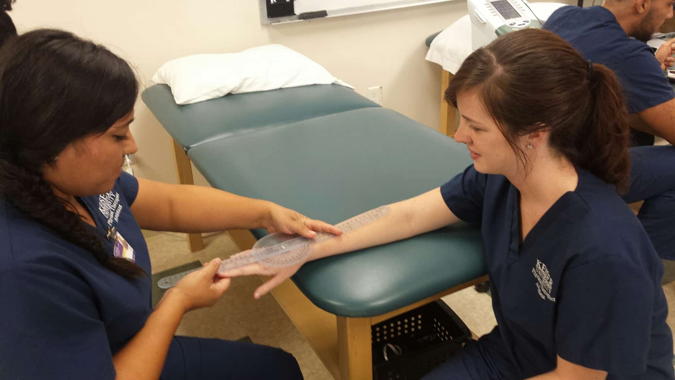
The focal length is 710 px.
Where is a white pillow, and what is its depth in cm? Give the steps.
Position in the image: (240, 73)
Opposite edges: (152, 78), (351, 86)
Size in pixels = sqrt((351 - 152)^2 + (86 - 78)^2) = 199 px
Physical size ≈ 60.7 cm
Depth = focal length * physical size / size in pixels = 710 * 60.7 / 199 = 216.6 cm
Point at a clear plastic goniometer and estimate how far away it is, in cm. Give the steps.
Position in the image: (283, 248)
Opposite edges: (159, 286), (388, 211)
Size in pixels = sqrt((388 - 159)^2 + (286 - 211)^2) = 241 px
Physical size ≈ 45.6 cm
Depth = focal length * physical size / size in pixels = 710 * 45.6 / 241 = 134.3 cm
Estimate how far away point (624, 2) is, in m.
1.844
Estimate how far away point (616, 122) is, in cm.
116.7
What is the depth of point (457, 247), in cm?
132.3
